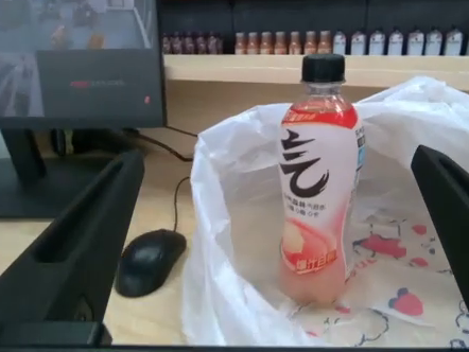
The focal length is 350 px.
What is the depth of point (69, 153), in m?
0.64
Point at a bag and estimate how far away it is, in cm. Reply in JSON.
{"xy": [399, 310], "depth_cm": 30.4}
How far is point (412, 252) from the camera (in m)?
0.38
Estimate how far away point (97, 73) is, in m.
0.46
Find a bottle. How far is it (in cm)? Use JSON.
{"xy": [322, 145], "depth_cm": 24.3}
